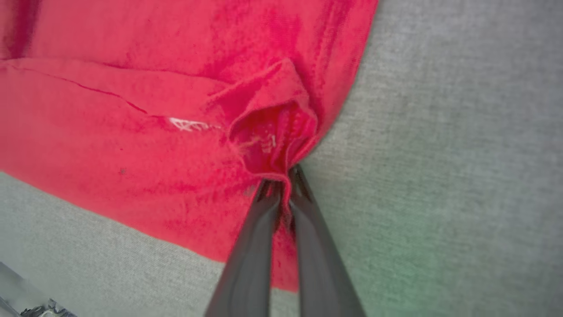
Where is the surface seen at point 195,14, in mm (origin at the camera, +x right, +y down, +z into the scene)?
(-41, -68, 102)

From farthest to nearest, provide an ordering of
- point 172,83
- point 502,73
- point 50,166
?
point 50,166 → point 172,83 → point 502,73

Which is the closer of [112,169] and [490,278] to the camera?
[490,278]

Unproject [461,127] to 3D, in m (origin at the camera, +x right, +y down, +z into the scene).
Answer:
(0.069, -0.011, 0.081)

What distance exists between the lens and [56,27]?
0.128 meters

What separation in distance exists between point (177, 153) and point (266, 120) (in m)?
0.052

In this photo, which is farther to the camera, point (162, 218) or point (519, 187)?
point (162, 218)

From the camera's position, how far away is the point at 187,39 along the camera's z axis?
10.5 centimetres

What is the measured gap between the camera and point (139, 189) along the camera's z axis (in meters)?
0.118

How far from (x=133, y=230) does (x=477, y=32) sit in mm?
191

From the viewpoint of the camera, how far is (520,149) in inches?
2.99

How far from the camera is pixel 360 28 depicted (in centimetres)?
8.5

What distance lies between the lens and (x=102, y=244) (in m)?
0.134

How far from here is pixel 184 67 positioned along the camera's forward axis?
0.106 metres

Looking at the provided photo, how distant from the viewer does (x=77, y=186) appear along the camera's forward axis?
130mm

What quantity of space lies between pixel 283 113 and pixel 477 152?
0.251 ft

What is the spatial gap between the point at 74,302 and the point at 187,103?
18.4 centimetres

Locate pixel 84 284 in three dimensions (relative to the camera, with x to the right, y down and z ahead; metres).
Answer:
(-0.140, 0.092, 0.146)

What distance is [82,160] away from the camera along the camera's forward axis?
0.127 meters

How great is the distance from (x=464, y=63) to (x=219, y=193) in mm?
116

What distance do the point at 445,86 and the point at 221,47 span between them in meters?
0.097

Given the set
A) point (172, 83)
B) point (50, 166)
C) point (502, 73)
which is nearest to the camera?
point (502, 73)

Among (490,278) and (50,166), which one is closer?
(490,278)
